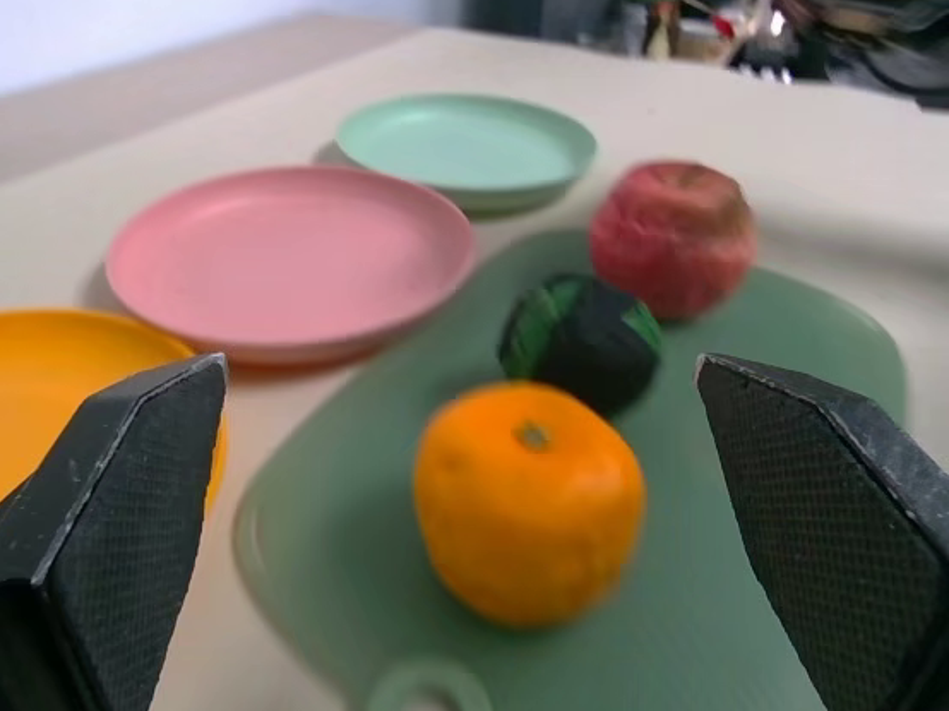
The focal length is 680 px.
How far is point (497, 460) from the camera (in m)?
0.184
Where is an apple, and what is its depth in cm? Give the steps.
Pixel: (672, 230)
Opposite edges: (613, 191), (740, 280)
Apparent size = sqrt((740 - 613)^2 + (280 - 191)^2) = 155 px
True size ≈ 7.1 cm
Distance from the camera = focal length * true size / apparent size = 680 * 7.1 / 155 = 31.1 cm
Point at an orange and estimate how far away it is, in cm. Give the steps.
Pixel: (528, 483)
Opposite edges: (418, 451), (628, 556)
Apparent size = sqrt((628 - 418)^2 + (556 - 451)^2) = 235 px
True size ≈ 6.5 cm
Distance from the camera = focal length * true size / apparent size = 680 * 6.5 / 235 = 18.8 cm
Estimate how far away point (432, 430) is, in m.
0.202
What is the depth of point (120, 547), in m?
0.066
